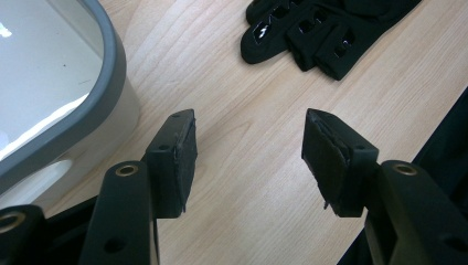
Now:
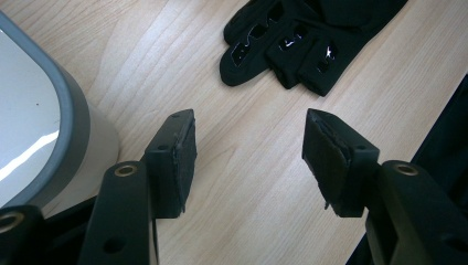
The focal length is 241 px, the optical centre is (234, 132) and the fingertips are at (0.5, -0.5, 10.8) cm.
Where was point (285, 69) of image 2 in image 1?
[303, 51]
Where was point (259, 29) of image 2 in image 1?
[281, 10]
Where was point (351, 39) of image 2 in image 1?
[369, 28]
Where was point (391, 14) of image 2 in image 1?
[408, 8]
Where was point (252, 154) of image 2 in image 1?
[267, 130]
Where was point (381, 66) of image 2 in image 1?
[396, 57]
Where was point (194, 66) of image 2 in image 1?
[216, 42]
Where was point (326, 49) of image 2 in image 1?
[343, 35]
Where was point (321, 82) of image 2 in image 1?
[337, 66]
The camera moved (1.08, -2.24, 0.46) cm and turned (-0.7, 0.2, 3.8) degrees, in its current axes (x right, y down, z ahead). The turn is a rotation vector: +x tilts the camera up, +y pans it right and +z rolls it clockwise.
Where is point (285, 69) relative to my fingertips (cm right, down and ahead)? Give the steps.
Same point in image 1: (303, 51)
Lens distortion: small
With the camera's turn undone = (303, 51) rotated by (0.7, -0.2, -3.8) degrees = (297, 43)
Parallax in y = 43 - 69 = -26 px
Pixels from centre = 43 - 132 = -89 px
Depth = (focal length · move down - pixels from centre · move ahead) / parallax = (241 · (-2.24) - (-89) · 0.46) / (-26) = (-539.84 - (-40.94)) / (-26) = -498.9 / (-26) = 19.2 cm
Right of the camera = (x - centre x) · depth / focal length = (285 - 234) · 19.2 / 241 = 4.1 cm
Down from the camera = (y - centre y) · depth / focal length = (69 - 132) · 19.2 / 241 = -5.0 cm
Offset = (right, down, depth) - fingertips = (4.1, -5.0, 19.2) - (0.5, -0.5, 10.8) = (3.6, -4.5, 8.4) cm
Is that point where the fingertips would close? no
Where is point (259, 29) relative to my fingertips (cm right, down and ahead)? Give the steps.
Same point in image 1: (281, 10)
Lens distortion: small
With the camera's turn undone = (281, 10) rotated by (0.7, -0.2, -3.8) degrees = (272, 4)
Parallax in y = 4 - 29 = -25 px
Pixels from centre = 4 - 132 = -128 px
Depth = (focal length · move down - pixels from centre · move ahead) / parallax = (241 · (-2.24) - (-128) · 0.46) / (-25) = (-539.84 - (-58.88)) / (-25) = -480.96 / (-25) = 19.2 cm
Right of the camera = (x - centre x) · depth / focal length = (259 - 234) · 19.2 / 241 = 2.0 cm
Down from the camera = (y - centre y) · depth / focal length = (29 - 132) · 19.2 / 241 = -8.2 cm
Offset = (right, down, depth) - fingertips = (2.0, -8.2, 19.2) - (0.5, -0.5, 10.8) = (1.5, -7.7, 8.4) cm
Is that point where the fingertips would close? no
